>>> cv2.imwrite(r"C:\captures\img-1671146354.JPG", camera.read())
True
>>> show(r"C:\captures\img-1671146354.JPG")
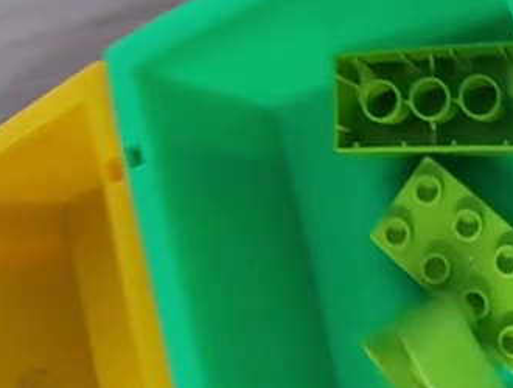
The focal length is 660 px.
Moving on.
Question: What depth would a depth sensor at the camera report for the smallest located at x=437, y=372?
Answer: 163 millimeters

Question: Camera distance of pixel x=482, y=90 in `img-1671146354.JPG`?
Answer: 182 millimeters

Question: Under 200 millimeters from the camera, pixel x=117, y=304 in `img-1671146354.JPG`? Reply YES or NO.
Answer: NO

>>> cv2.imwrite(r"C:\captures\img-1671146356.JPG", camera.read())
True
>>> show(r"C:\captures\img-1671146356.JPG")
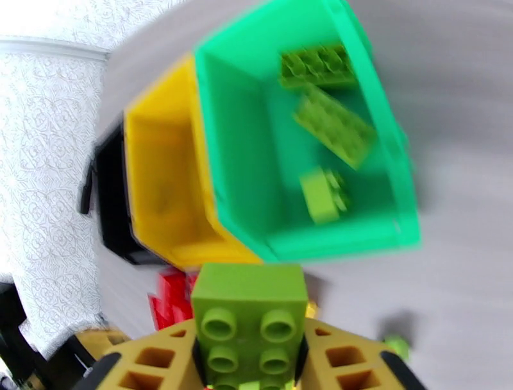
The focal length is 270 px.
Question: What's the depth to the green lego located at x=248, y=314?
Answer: 67 millimeters

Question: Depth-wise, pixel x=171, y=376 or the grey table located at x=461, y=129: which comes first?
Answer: pixel x=171, y=376

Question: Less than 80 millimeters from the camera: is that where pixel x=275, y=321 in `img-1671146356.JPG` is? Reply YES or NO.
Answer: YES

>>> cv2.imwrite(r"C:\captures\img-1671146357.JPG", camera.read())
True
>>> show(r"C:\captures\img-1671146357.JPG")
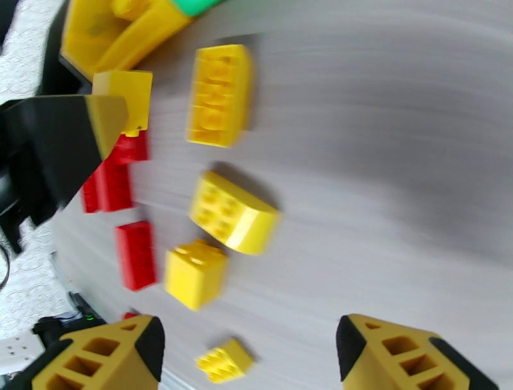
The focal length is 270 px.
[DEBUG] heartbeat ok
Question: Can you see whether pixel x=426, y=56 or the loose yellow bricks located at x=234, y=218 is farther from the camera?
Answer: the loose yellow bricks located at x=234, y=218

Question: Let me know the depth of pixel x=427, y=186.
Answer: 118 millimeters

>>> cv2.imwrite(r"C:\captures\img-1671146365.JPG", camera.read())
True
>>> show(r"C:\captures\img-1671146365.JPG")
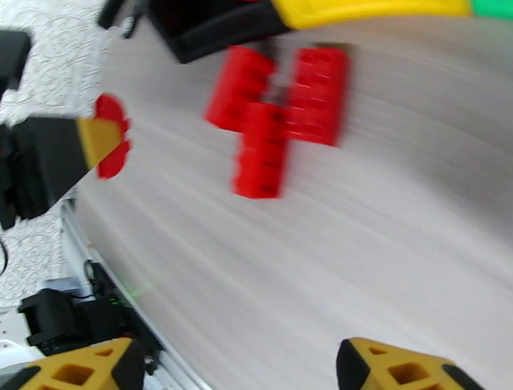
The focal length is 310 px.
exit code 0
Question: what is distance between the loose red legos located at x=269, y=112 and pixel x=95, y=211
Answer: 367 millimeters

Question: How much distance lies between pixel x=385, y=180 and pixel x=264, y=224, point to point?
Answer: 99 millimeters

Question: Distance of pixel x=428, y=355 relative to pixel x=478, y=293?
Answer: 108 millimeters

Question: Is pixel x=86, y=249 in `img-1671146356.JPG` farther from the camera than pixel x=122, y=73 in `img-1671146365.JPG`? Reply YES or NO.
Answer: YES

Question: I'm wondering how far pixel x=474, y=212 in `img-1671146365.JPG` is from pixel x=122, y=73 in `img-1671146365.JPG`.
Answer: 440 millimeters

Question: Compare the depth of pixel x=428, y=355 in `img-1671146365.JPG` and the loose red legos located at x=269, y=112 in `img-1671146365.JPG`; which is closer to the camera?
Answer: pixel x=428, y=355 in `img-1671146365.JPG`

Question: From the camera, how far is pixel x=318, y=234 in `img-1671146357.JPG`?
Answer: 157 millimeters

